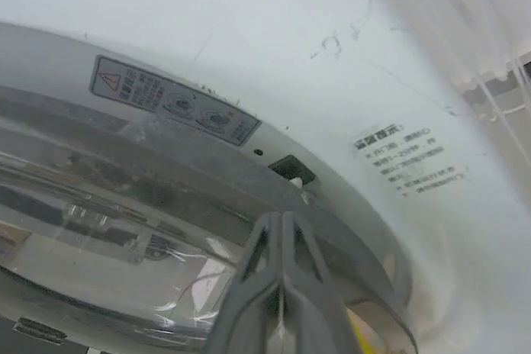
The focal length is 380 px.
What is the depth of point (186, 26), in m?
0.129
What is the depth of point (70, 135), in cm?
13.4
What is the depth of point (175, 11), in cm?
12.6
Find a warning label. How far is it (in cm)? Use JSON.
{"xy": [400, 150], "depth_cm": 15.5}
